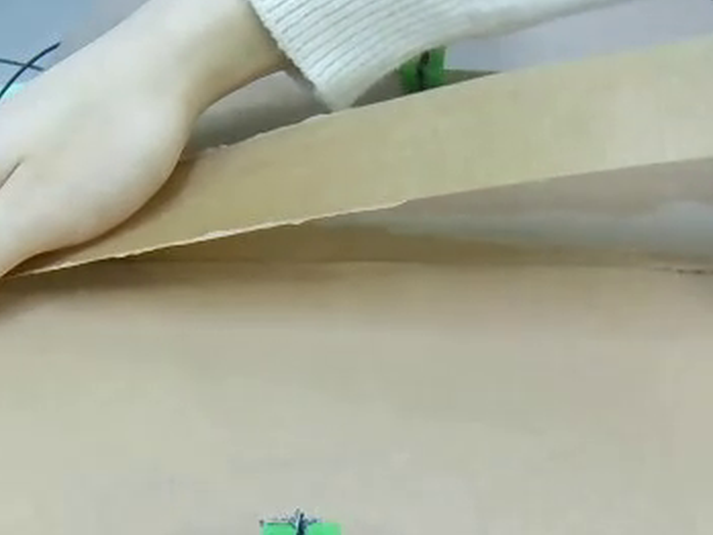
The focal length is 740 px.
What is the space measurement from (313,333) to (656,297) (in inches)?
4.26

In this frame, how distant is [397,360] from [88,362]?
88 millimetres

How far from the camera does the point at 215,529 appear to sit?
6.57 inches

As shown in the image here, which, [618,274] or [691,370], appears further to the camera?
[618,274]

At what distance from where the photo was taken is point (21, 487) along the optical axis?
174 millimetres

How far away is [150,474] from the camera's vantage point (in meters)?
0.178

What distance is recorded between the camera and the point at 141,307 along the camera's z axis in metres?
0.220

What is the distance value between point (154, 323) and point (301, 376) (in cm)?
4.9

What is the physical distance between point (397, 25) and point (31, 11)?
108.55 inches

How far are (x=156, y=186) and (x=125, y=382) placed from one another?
6.0cm

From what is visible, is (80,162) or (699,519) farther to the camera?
(80,162)

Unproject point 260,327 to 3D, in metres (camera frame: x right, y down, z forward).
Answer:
(-0.028, 0.017, 0.213)

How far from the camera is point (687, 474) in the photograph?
17.7 cm

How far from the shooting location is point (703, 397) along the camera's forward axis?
0.195m

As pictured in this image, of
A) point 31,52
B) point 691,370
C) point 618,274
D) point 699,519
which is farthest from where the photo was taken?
point 31,52

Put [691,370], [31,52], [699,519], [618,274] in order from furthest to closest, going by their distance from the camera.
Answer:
[31,52] → [618,274] → [691,370] → [699,519]

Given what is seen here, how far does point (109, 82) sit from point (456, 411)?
0.138m

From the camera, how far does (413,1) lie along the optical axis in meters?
0.227

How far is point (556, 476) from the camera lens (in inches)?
6.98

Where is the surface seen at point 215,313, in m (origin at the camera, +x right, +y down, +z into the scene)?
(-0.042, 0.013, 0.218)

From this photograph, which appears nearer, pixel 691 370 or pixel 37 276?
pixel 691 370

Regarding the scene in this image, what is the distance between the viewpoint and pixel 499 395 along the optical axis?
19.6 centimetres

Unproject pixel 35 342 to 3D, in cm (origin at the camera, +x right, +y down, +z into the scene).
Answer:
(-9.7, 2.1, 21.0)
